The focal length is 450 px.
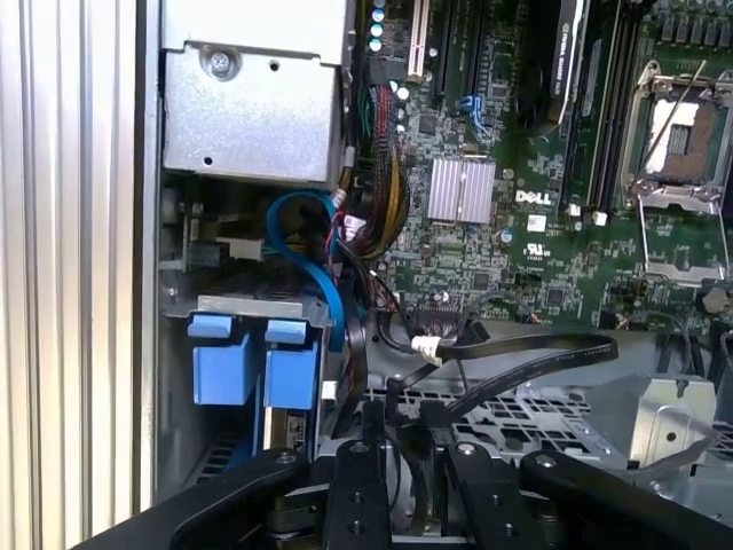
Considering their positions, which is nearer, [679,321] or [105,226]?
[105,226]

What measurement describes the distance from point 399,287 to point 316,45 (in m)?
0.193

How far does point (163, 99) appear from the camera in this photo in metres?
0.167

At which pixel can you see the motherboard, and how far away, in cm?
(514, 230), 32.6 cm

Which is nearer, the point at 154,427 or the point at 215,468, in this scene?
the point at 154,427

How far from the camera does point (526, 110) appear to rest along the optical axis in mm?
273

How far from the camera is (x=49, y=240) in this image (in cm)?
16.7

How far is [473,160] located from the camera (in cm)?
31.4

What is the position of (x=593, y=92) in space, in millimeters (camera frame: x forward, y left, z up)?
(292, -147, 122)

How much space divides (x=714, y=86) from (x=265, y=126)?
32.3 cm

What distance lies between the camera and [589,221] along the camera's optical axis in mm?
310

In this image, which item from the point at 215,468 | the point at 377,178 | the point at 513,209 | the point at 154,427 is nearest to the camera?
the point at 154,427

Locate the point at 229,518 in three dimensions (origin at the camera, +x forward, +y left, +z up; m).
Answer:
(0.094, 0.029, -0.050)

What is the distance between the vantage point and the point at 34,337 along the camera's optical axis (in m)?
0.173

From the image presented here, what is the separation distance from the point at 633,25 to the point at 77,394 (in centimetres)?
38.2

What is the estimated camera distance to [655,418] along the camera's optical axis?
10.51 inches

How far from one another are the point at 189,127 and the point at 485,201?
206 millimetres

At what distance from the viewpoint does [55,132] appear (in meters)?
0.162
